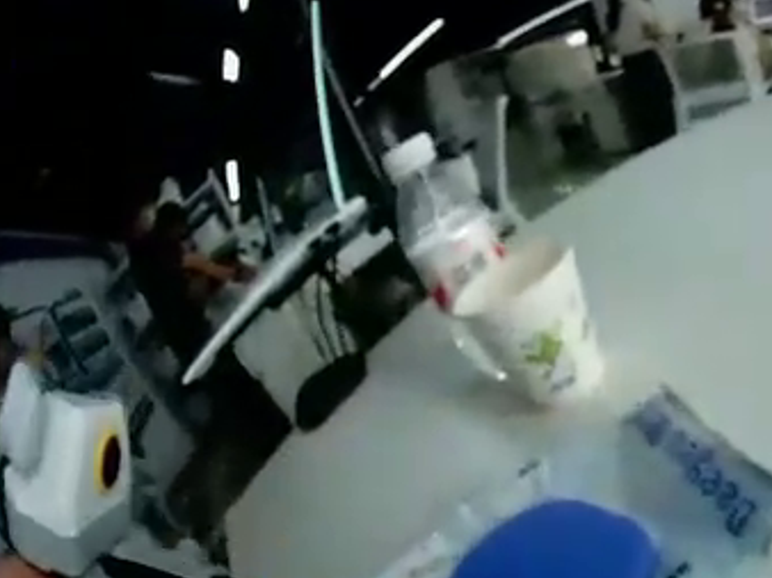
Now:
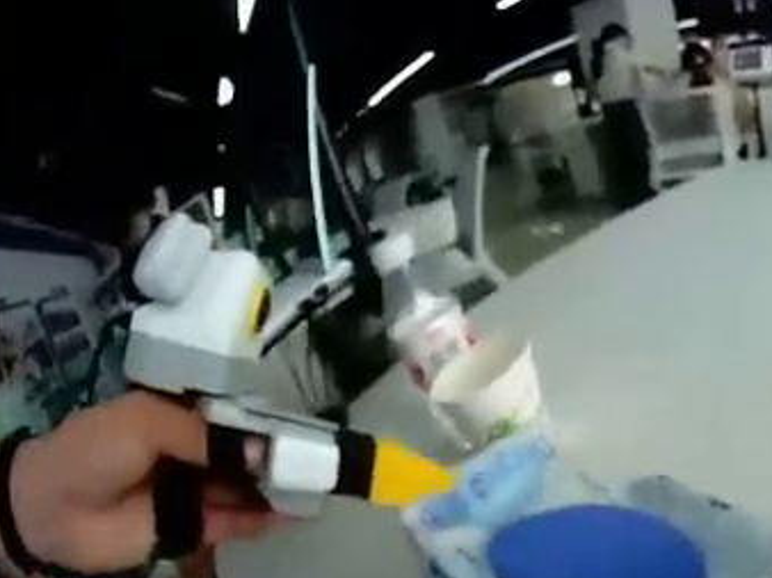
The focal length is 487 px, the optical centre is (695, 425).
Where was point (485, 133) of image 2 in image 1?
[501, 93]
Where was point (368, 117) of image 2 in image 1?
[381, 89]
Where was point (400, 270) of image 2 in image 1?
[417, 176]
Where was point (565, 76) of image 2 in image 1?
[580, 36]
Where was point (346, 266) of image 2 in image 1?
[360, 202]
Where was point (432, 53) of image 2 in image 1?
[442, 20]
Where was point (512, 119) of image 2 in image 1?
[528, 80]
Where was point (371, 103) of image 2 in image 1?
[382, 75]
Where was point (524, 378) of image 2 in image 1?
[566, 285]
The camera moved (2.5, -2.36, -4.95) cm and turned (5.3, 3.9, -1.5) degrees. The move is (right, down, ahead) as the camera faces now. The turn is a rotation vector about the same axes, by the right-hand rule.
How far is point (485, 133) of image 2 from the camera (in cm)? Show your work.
In image 1: (501, 93)
Lens distortion: too large to triangulate
Estimated depth ≈ 373.2 cm
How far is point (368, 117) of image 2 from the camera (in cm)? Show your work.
In image 1: (381, 89)
Lens distortion: too large to triangulate
Estimated depth ≈ 292.7 cm
